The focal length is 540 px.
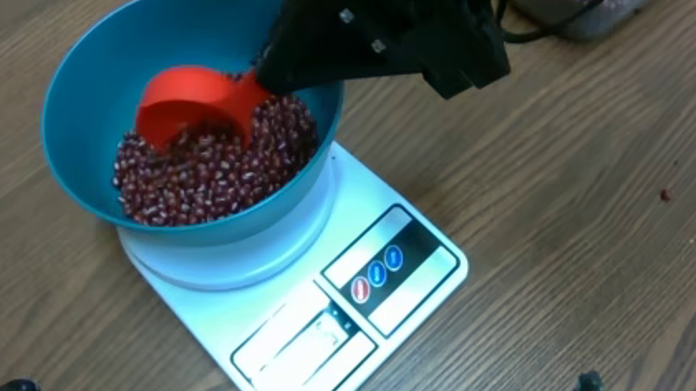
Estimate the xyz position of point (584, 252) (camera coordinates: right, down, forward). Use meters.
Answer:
(0.149, 0.037, 0.349)

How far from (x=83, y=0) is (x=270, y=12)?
0.254 meters

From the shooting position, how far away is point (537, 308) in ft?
1.091

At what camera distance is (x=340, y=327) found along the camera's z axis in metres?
0.312

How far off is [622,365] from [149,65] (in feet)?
1.127

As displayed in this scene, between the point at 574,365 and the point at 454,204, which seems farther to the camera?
the point at 454,204

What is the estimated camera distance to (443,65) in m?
0.209

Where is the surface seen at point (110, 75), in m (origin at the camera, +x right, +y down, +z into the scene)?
(-0.150, -0.075, 0.332)

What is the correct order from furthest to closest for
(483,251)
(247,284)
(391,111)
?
(391,111) > (483,251) > (247,284)

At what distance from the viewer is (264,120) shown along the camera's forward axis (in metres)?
0.344

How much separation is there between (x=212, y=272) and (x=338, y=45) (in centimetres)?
15.0

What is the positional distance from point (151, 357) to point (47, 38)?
12.18 inches

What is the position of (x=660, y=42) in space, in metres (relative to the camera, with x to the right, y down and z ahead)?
(0.237, -0.116, 0.431)

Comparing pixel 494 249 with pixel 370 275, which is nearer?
pixel 370 275

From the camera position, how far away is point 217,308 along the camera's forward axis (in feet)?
1.029

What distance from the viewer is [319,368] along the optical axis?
30.1 cm

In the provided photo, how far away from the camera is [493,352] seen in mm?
321

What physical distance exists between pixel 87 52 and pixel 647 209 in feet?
1.200

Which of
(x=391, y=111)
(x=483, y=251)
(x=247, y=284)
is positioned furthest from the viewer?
(x=391, y=111)

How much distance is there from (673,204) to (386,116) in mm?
199

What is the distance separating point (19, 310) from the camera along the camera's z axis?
340mm

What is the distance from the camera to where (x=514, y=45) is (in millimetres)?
435

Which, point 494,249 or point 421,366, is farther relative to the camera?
point 494,249
